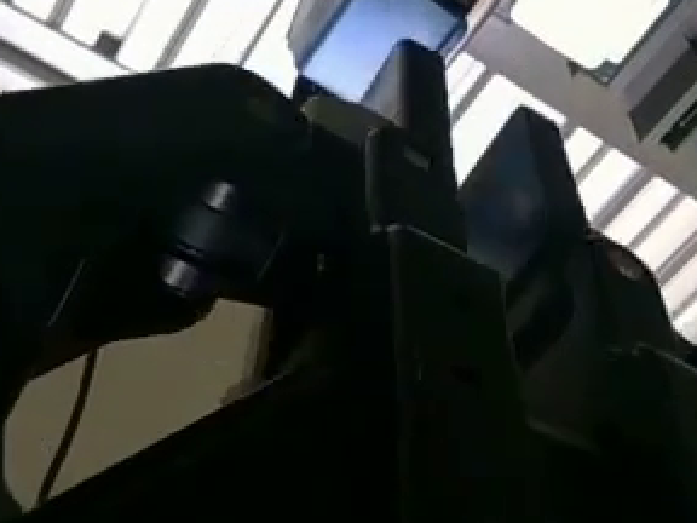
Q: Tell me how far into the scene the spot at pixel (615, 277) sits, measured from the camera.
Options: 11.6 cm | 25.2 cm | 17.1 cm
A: 11.6 cm
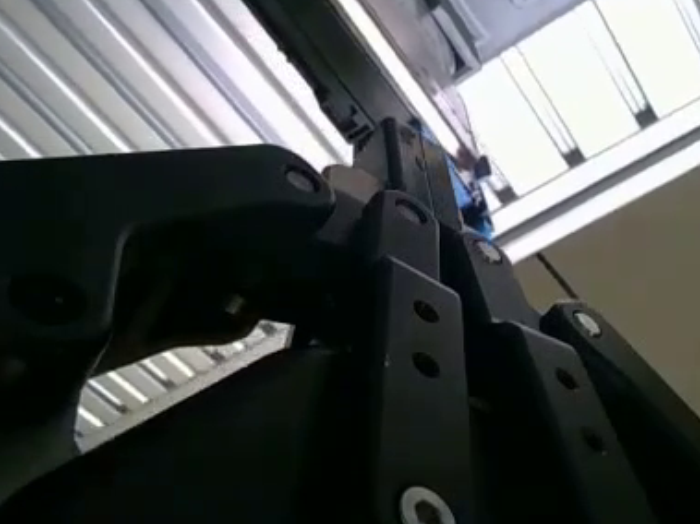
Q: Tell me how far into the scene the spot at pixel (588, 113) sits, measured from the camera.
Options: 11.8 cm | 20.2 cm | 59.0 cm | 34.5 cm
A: 34.5 cm
